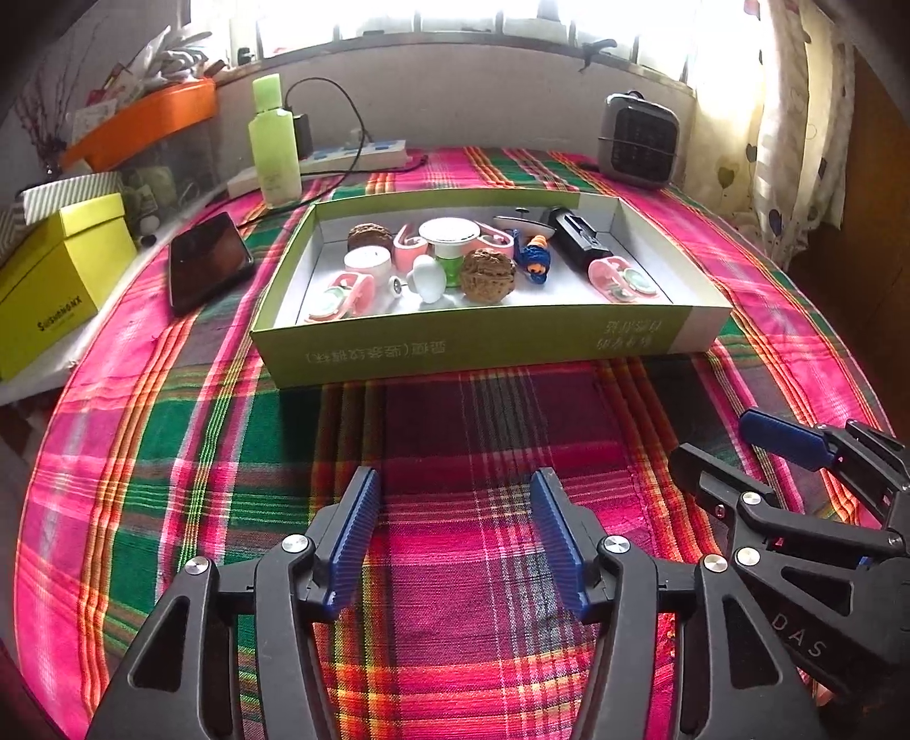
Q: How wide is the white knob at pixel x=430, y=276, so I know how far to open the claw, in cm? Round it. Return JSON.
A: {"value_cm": 2}
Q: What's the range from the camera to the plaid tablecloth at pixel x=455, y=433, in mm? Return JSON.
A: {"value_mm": 141}
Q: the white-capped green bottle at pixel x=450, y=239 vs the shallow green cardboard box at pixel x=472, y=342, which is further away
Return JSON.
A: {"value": "white-capped green bottle"}
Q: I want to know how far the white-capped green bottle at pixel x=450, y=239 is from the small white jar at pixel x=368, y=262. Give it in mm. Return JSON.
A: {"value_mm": 48}
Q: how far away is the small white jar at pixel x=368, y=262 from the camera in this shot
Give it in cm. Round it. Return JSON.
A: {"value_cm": 19}
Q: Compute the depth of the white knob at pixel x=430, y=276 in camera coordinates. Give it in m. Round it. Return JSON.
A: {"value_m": 0.18}
